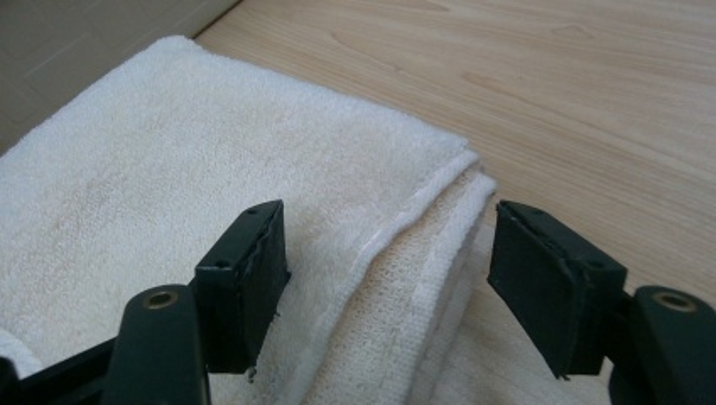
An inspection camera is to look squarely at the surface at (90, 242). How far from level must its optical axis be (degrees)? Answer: About 78 degrees
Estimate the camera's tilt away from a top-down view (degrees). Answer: About 34 degrees
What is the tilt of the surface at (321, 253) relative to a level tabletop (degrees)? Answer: About 13 degrees
